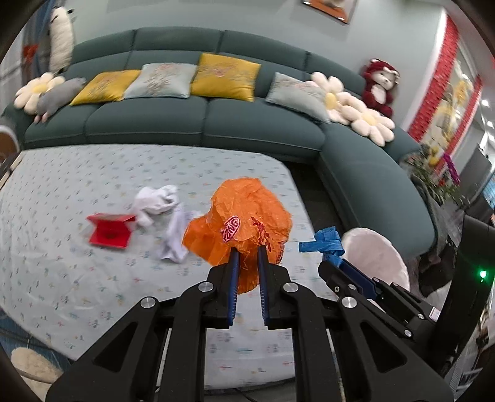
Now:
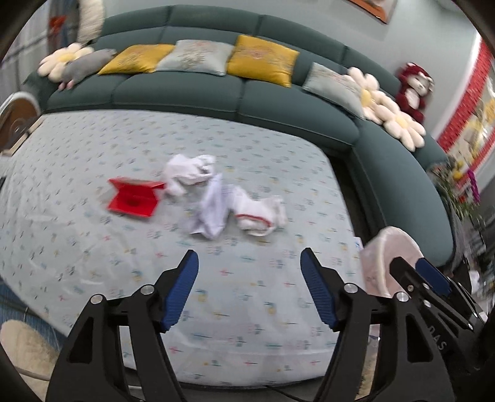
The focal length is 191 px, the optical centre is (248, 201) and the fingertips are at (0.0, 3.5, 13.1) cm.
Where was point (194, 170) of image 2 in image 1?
[159, 201]
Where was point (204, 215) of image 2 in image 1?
[171, 241]
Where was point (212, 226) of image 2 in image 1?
[178, 251]
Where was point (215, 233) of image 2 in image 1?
[182, 256]
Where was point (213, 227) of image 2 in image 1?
[179, 252]
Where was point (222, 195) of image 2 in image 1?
[186, 221]
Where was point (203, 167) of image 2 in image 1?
[167, 197]
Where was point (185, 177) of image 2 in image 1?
[152, 208]
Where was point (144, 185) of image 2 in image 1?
[117, 219]
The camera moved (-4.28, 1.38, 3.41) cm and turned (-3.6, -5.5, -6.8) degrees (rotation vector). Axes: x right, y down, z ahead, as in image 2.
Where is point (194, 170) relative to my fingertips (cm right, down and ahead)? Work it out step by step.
Match in image 1: (159, 201)
Lens distortion: too large to triangulate
Estimated depth ~ 32.9 cm
Right of the camera ~ -9.6 cm
Down from the camera ~ -5.4 cm
From the fingertips = (right, down, depth) - fingertips = (-9.6, -5.4, 32.9) - (0.0, 3.5, 13.1) = (-9.6, -8.9, 19.8) cm
Would closing now pinch that exact spot? no
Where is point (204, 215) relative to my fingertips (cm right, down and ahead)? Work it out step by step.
Match in image 1: (171, 241)
Lens distortion: too large to triangulate
Estimated depth ~ 27.9 cm
Right of the camera = (x - centre x) * depth / focal length = (204 - 248) * 27.9 / 191 = -6.4 cm
Down from the camera = (y - centre y) * depth / focal length = (215 - 201) * 27.9 / 191 = 2.0 cm
From the fingertips = (right, down, depth) - fingertips = (-6.4, 2.0, 27.9) - (0.0, 3.5, 13.1) = (-6.4, -1.5, 14.8) cm
Would closing now pinch that exact spot? no
